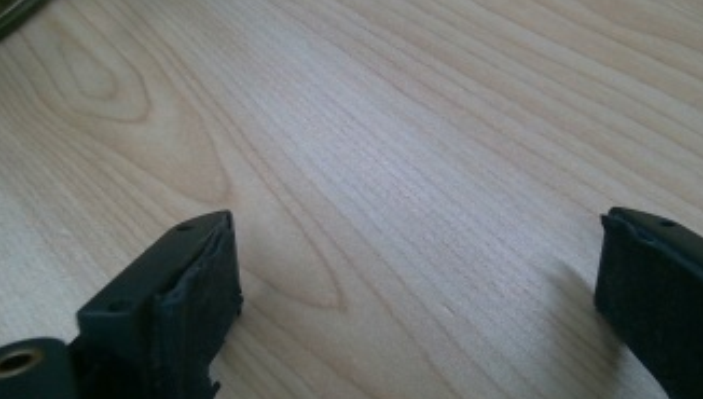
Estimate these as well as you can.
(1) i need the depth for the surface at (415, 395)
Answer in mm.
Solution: About 94 mm
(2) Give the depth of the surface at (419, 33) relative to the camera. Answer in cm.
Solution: About 14.2 cm
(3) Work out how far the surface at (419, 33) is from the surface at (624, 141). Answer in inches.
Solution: About 2.6 in
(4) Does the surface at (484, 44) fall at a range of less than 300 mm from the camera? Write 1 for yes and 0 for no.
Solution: 1
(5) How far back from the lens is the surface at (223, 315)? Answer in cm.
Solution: About 8.3 cm
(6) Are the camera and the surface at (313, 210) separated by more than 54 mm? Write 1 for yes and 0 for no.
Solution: 1
